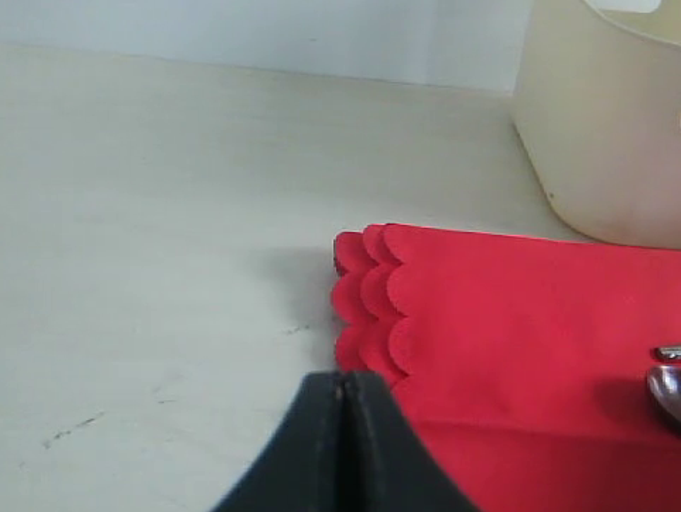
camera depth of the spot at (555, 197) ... 51 cm
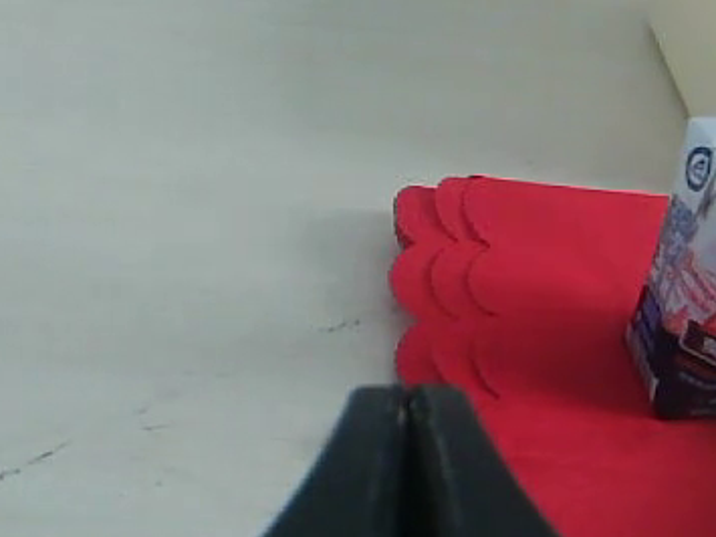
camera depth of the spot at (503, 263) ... 41 cm
